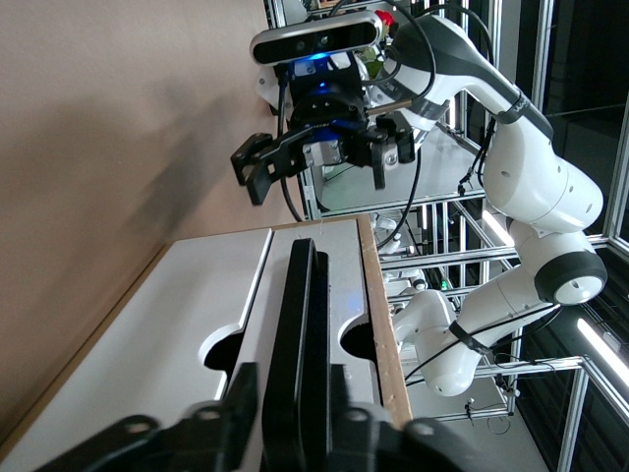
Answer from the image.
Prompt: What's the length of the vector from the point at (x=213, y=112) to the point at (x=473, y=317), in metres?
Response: 0.626 m

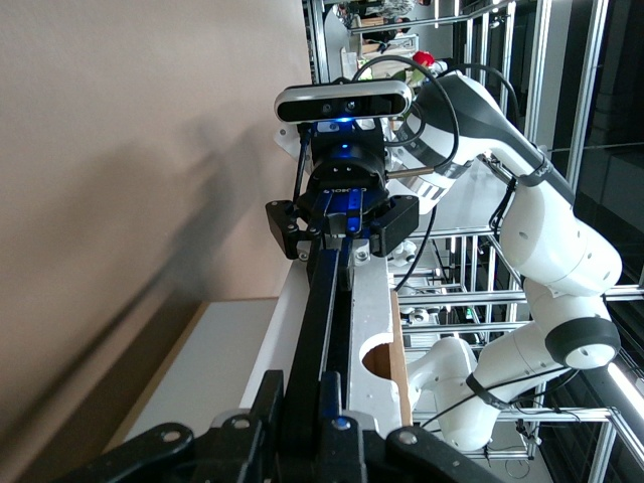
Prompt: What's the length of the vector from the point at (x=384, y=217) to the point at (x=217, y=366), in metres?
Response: 0.185 m

